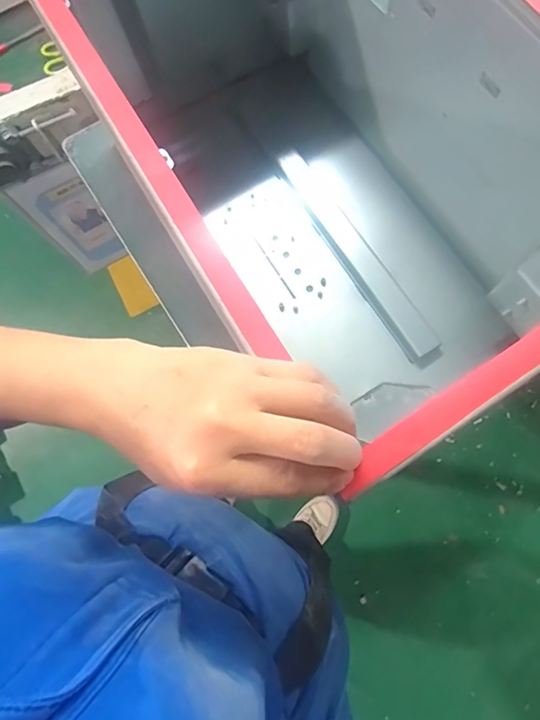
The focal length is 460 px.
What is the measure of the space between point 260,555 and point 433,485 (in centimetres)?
91.1

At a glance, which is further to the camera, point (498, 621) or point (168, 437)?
point (498, 621)

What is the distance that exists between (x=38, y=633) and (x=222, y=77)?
68.4 cm

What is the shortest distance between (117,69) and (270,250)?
26.4 cm

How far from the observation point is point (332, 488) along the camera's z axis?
0.21 metres

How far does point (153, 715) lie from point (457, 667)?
1.17m

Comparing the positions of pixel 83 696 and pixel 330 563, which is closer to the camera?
pixel 83 696

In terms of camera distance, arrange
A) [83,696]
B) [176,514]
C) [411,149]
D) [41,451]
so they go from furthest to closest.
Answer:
[41,451] → [411,149] → [176,514] → [83,696]

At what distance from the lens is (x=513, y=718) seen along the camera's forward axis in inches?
40.06

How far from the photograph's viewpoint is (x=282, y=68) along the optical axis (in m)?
0.64

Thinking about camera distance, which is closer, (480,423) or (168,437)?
(168,437)

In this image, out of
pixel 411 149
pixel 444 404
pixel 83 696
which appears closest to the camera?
pixel 83 696

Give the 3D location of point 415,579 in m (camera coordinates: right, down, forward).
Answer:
(0.369, 0.530, 1.209)

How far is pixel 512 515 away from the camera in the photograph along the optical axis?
117.5 centimetres

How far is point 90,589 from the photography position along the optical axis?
0.768 ft

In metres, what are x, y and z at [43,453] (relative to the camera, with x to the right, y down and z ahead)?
(-0.594, 0.230, 1.325)

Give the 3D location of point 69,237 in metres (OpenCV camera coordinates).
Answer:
(-0.385, -0.250, 0.913)

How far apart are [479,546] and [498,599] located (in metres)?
0.11

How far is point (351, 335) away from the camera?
1.849ft

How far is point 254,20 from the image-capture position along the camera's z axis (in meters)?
0.58

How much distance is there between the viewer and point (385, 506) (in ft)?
3.94

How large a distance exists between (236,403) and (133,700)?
0.12 metres

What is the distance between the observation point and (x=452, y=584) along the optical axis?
1.18 m
